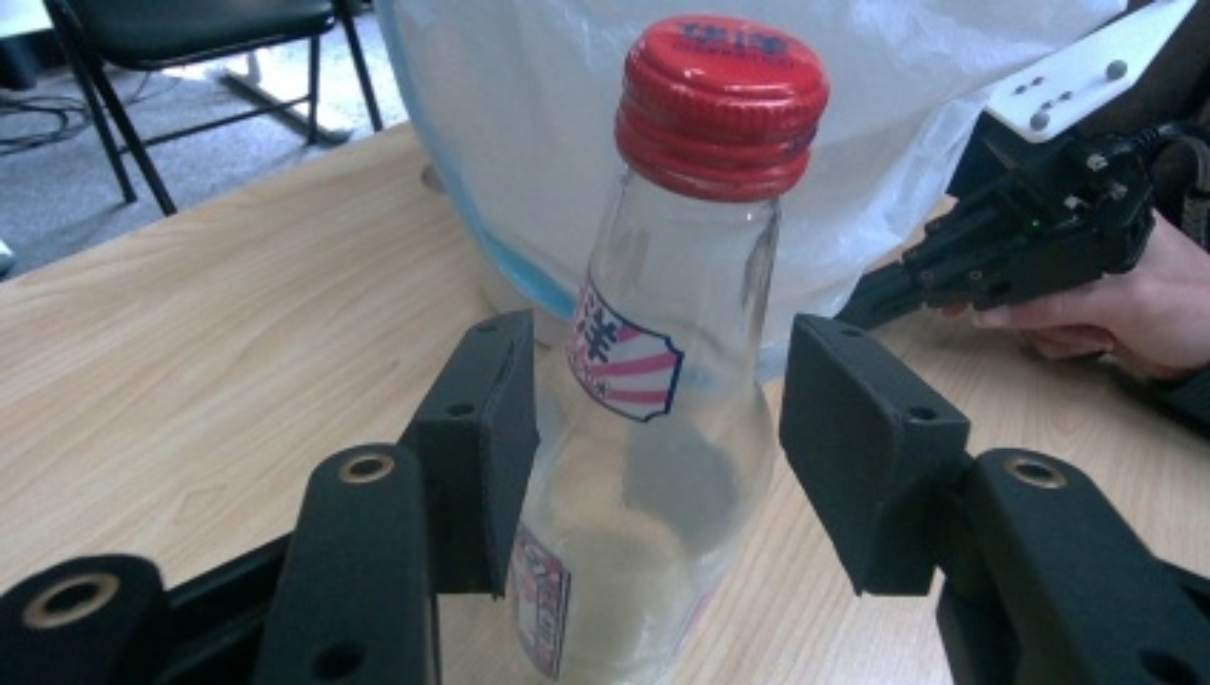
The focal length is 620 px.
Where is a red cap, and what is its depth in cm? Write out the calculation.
Position in the image: (723, 89)
Endpoints: (623, 89), (813, 127)
Span in pixels = sqrt((813 - 623)^2 + (127 - 89)^2) = 194 px
Actual span ≈ 2.6 cm
Distance from the camera = focal length * actual span / span in pixels = 620 * 2.6 / 194 = 8.3 cm
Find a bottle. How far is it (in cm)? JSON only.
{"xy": [657, 449], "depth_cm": 9.7}
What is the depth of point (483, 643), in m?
0.223
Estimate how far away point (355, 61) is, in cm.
118.4
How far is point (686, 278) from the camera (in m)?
0.081
